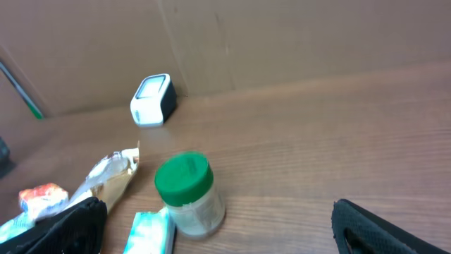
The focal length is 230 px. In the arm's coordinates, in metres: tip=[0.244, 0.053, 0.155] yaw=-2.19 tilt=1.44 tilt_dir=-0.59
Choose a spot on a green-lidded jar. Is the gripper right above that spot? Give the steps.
Green-lidded jar: at (187, 190)
Going straight down, the gripper lands: below the image
Error right in the image ≈ -0.062 m
Error up in the image ≈ 0.104 m
Image right, in the arm's axes = (cos(yaw), sin(yaw)) = (cos(-2.19), sin(-2.19)) = (-0.580, -0.814)
Image up, in the arm's axes = (-sin(yaw), cos(yaw)) = (0.814, -0.580)
Move = error right · image right + error up · image up = -0.062 · (-0.580, -0.814) + 0.104 · (0.814, -0.580) = (0.121, -0.010) m
Goal = tip + move = (0.244, 0.053) + (0.121, -0.010) = (0.365, 0.043) m
Distance to move = √(0.121² + (-0.010)²) = 0.121 m
Lined up (within 0.02 m)? 0.121 ≥ 0.02, so no
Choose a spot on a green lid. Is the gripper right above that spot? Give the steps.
Green lid: at (184, 176)
Going straight down, the gripper lands: below the image
Error right in the image ≈ -0.067 m
Error up in the image ≈ 0.123 m
Image right, in the arm's axes = (cos(yaw), sin(yaw)) = (cos(-2.19), sin(-2.19)) = (-0.580, -0.814)
Image up, in the arm's axes = (-sin(yaw), cos(yaw)) = (0.814, -0.580)
Move = error right · image right + error up · image up = -0.067 · (-0.580, -0.814) + 0.123 · (0.814, -0.580) = (0.139, -0.017) m
Goal = tip + move = (0.244, 0.053) + (0.139, -0.017) = (0.383, 0.036) m
Distance to move = √(0.139² + (-0.017)²) = 0.140 m
Lined up (within 0.02 m)? 0.140 ≥ 0.02, so no
